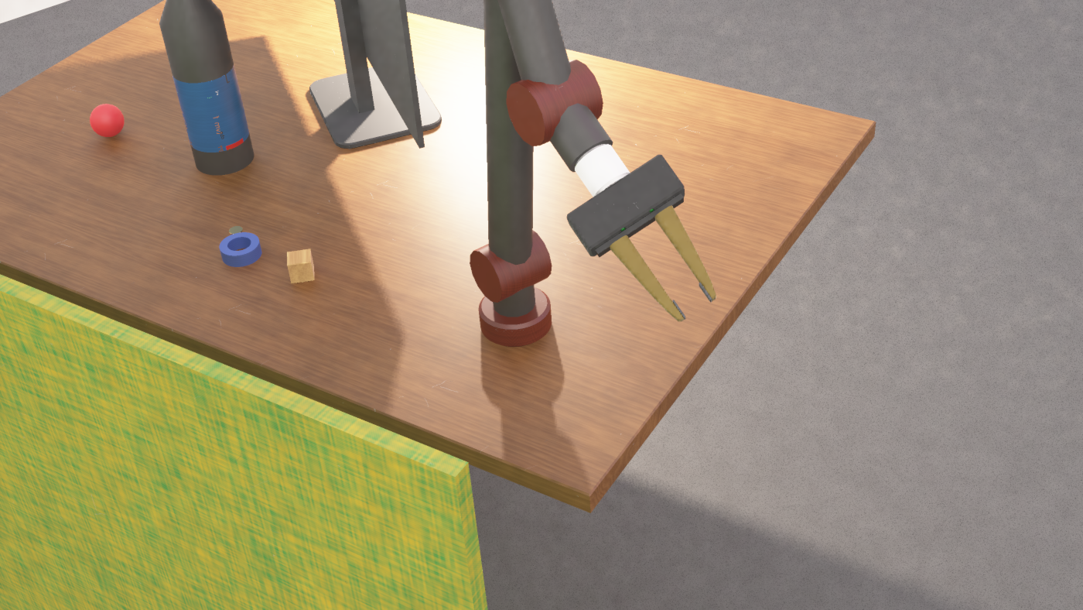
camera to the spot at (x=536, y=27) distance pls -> Roughly 1.35 m from the viewpoint.
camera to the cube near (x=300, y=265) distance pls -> Roughly 1.79 m from the viewpoint.
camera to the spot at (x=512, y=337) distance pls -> Roughly 1.66 m from the viewpoint.
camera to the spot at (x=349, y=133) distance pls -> Roughly 2.08 m from the viewpoint.
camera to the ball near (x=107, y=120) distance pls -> Roughly 2.10 m from the viewpoint.
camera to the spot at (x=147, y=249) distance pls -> Roughly 1.89 m from the viewpoint.
